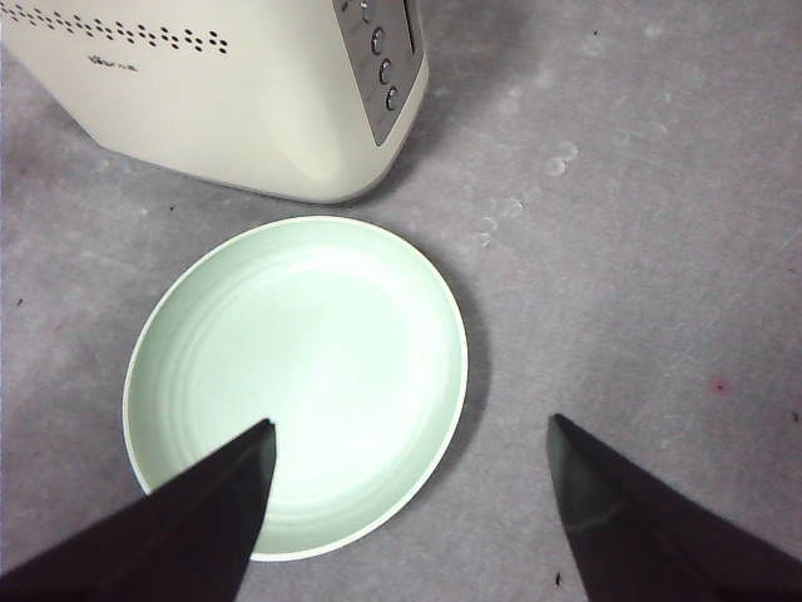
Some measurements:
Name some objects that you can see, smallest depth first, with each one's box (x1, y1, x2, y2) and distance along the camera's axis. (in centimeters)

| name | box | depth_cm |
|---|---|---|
| cream toaster | [0, 0, 429, 203] | 29.4 |
| light green plate | [123, 217, 467, 561] | 35.2 |

